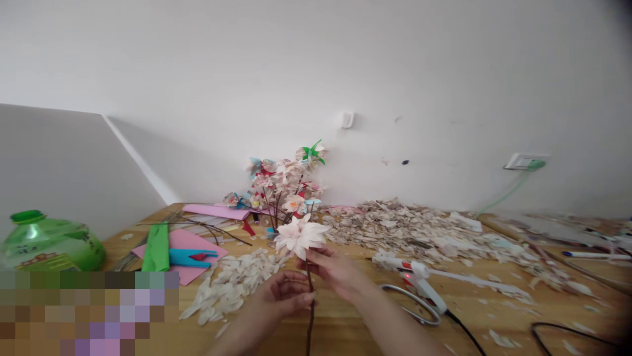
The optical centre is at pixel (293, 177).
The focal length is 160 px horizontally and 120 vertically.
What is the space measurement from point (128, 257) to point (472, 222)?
1.058 meters

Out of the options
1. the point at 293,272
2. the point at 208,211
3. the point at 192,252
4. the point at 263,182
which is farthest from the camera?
the point at 208,211

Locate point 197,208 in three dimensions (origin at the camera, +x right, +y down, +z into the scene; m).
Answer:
(-0.359, 0.154, 0.586)

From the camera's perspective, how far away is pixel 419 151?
1.766 ft

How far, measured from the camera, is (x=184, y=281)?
1.051ft

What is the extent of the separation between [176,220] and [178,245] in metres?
0.151

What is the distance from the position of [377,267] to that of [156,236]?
1.872ft

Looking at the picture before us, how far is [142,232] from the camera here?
1.497ft

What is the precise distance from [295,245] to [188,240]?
36.4 centimetres

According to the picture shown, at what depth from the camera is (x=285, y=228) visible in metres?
0.271

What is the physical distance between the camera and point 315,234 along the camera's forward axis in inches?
9.45

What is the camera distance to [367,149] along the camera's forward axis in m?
0.532

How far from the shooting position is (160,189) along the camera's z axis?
2.068ft

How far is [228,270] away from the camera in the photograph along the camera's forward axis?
346 millimetres

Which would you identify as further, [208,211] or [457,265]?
[208,211]

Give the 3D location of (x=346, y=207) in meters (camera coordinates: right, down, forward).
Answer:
(0.214, 0.156, 0.633)

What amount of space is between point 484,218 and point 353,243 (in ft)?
1.894

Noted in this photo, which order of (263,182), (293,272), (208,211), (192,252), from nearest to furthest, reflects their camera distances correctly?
(293,272) → (192,252) → (263,182) → (208,211)

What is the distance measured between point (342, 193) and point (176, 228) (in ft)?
1.906

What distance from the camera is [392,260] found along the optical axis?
32.3 centimetres

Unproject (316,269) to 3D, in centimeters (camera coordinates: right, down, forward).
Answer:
(4.0, 21.3, 27.4)

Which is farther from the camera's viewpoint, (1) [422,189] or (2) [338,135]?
(1) [422,189]

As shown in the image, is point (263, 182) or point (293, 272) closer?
point (293, 272)
